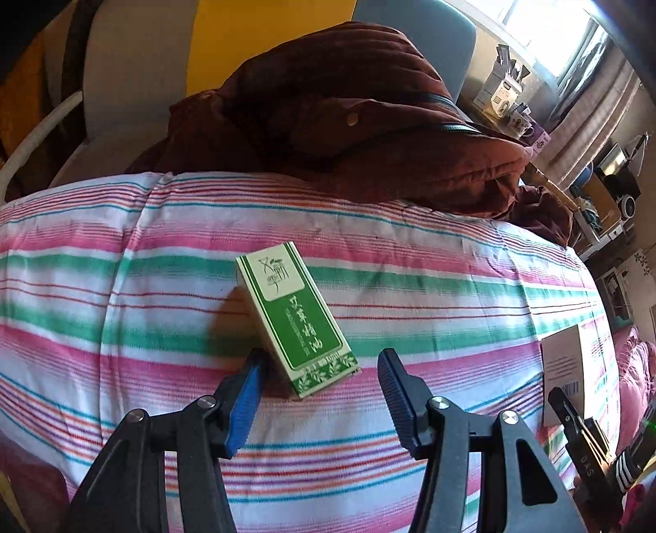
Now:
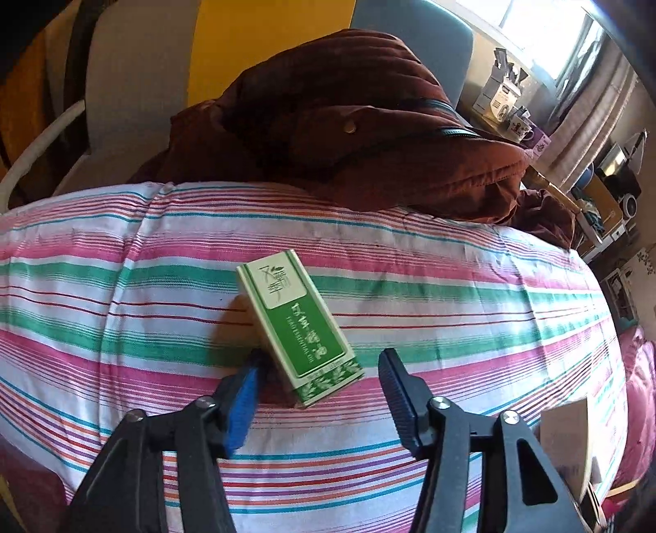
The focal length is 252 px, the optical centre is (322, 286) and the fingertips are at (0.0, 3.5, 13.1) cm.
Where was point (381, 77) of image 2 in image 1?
[383, 70]
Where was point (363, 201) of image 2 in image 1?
[363, 193]
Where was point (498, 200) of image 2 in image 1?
[497, 195]
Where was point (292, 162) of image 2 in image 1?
[293, 153]
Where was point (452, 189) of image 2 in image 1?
[452, 183]
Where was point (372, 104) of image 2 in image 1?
[374, 98]
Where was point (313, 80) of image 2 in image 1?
[314, 72]
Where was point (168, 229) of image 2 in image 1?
[168, 220]
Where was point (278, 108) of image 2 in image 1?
[278, 100]
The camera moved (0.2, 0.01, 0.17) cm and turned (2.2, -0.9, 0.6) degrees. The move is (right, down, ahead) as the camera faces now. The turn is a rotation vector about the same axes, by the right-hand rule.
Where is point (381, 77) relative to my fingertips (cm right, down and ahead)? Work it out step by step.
Same point in image 1: (383, 70)
Lens distortion: too large to triangulate
Estimated depth ~ 14.7 cm
Right of the camera ~ 4.8 cm
Down from the camera ~ -16.9 cm
Offset = (right, down, depth) - fingertips = (4.8, -16.9, 14.7) - (0.0, 3.5, 13.1) = (4.8, -20.4, 1.6) cm
Between the fingers? no
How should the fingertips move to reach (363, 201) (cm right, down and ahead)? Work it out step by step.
Same point in image 1: (363, 193)
Lens distortion: small
Without the rotation = (363, 193) rotated by (-2.2, 0.9, -0.6) degrees = (366, 203)
Shift in x = 366 - 363 = 3 px, too small to triangulate
Estimated depth ~ 17.0 cm
Right of the camera ~ 2.9 cm
Down from the camera ~ -6.0 cm
Offset = (right, down, depth) - fingertips = (2.9, -6.0, 17.0) - (0.0, 3.5, 13.1) = (2.9, -9.5, 3.9) cm
Between the fingers? no
